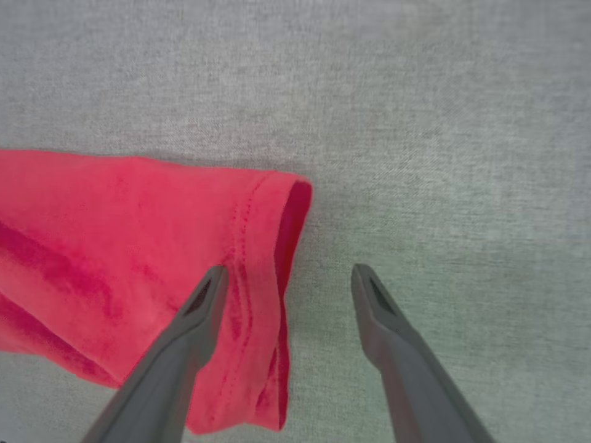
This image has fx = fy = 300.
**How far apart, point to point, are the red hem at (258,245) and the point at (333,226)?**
4cm

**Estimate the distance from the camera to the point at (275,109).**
14cm

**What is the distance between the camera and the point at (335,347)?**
13cm

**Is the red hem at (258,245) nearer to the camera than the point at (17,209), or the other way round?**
the red hem at (258,245)

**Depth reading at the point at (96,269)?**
14cm

